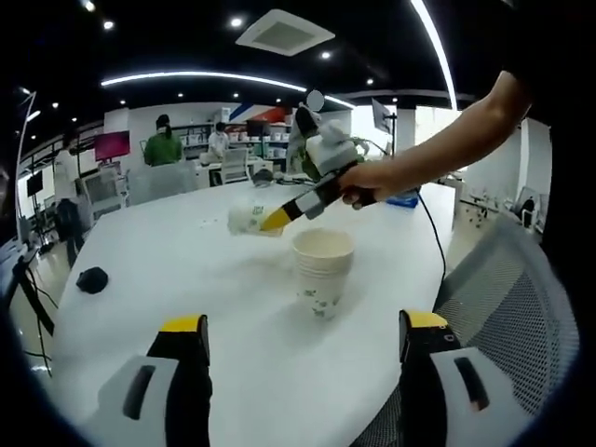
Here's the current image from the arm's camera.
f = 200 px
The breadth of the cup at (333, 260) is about 0.057m.
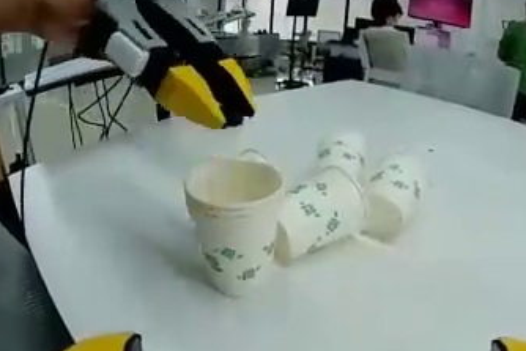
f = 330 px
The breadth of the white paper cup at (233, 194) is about 0.056m.
